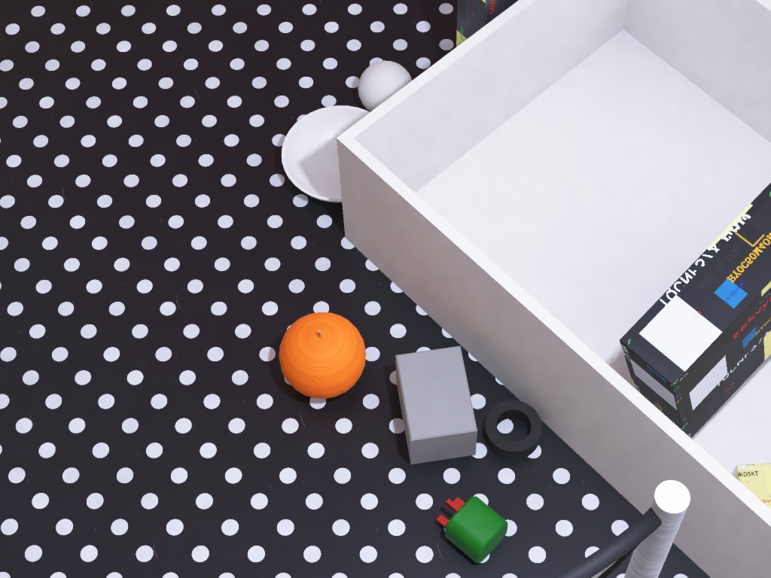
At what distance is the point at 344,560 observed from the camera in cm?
130.7

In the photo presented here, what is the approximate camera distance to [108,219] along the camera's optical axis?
148.8 cm

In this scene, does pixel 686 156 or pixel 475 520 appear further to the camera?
pixel 686 156

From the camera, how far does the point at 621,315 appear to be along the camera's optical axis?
1418 millimetres

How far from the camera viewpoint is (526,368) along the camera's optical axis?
4.322 ft

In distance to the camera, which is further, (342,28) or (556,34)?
(342,28)

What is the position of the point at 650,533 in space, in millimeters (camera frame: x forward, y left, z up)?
(983, -175, -162)

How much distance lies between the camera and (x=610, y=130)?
5.000 ft

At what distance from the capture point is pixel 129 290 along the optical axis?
144.7 cm

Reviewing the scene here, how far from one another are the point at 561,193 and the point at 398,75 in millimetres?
202

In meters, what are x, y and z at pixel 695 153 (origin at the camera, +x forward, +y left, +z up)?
(1.508, -0.314, 0.137)

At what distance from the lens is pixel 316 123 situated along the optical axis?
1.515 m

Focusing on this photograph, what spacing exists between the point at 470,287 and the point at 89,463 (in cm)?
38.6

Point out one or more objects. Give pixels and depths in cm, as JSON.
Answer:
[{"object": "charger", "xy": [473, 527], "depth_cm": 127.8}]

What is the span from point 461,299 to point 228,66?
16.49 inches

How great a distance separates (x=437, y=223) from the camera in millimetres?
1276

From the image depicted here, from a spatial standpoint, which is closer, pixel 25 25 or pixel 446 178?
pixel 446 178

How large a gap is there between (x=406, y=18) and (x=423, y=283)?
0.365 metres
